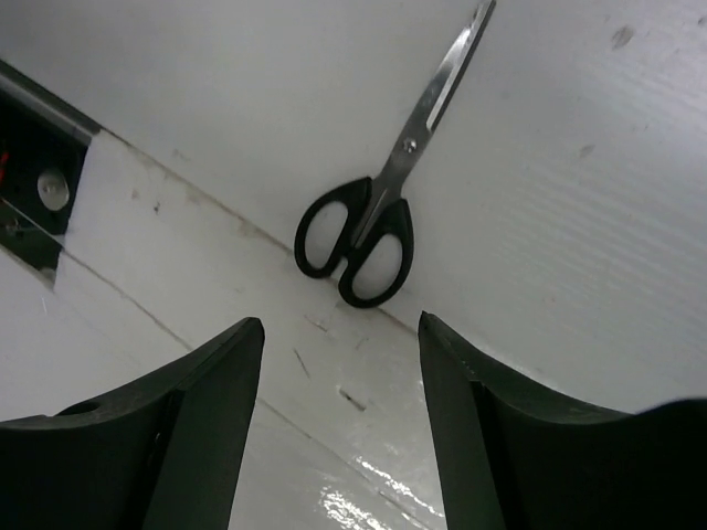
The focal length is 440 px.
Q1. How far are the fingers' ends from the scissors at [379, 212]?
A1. Approximately 3.5 inches

